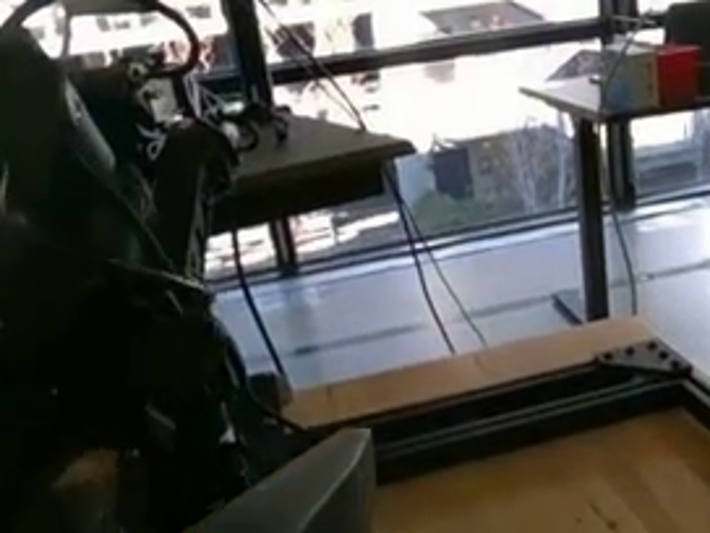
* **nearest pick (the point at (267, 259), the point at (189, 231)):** The point at (189, 231).
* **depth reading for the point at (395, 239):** 142.8 in.
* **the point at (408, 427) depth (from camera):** 25.9 in.
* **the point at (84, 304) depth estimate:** 17.5 in.
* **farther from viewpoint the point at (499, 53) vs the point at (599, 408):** The point at (499, 53).
